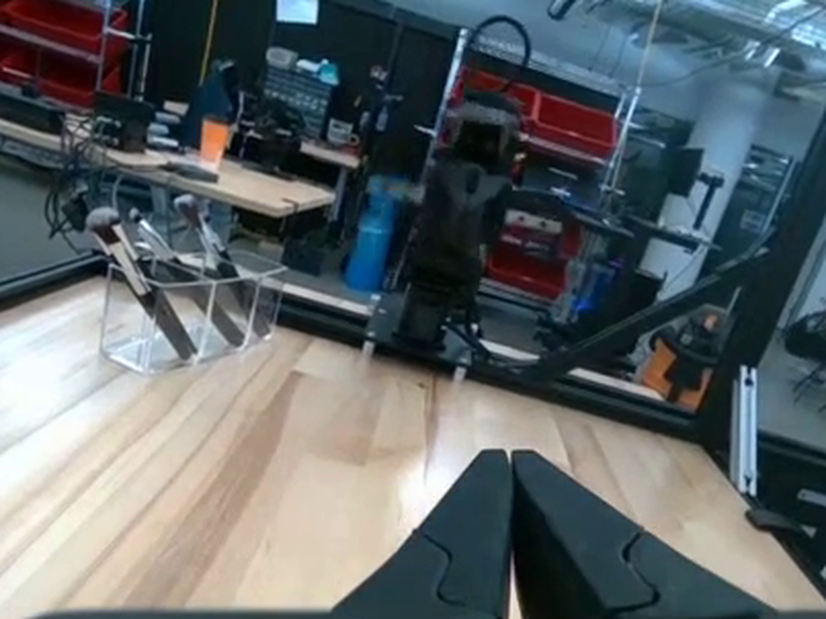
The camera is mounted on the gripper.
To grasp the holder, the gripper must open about 0.099 meters.
